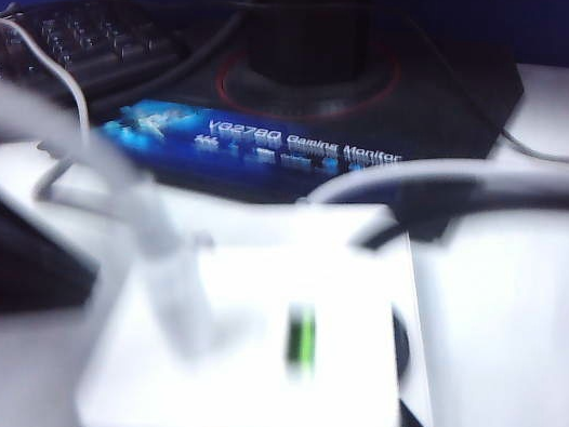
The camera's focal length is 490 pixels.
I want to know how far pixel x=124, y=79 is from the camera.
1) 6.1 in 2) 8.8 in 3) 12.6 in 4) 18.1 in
3
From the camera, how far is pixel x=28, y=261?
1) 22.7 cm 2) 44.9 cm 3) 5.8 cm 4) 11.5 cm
4
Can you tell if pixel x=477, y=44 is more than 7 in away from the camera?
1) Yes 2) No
1
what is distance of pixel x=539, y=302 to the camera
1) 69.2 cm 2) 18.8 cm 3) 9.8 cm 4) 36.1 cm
2
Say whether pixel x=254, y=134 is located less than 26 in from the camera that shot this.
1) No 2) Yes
2
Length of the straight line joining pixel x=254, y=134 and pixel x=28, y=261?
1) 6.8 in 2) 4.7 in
1
